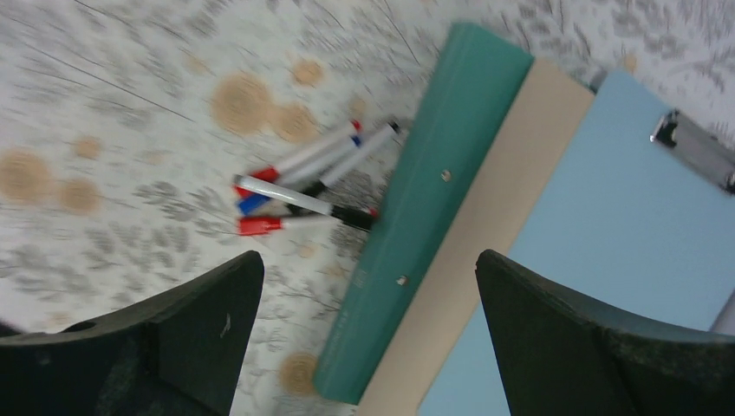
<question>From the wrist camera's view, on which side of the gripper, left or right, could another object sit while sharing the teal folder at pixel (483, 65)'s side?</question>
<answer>right</answer>
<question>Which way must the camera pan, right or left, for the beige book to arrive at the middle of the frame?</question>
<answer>right</answer>
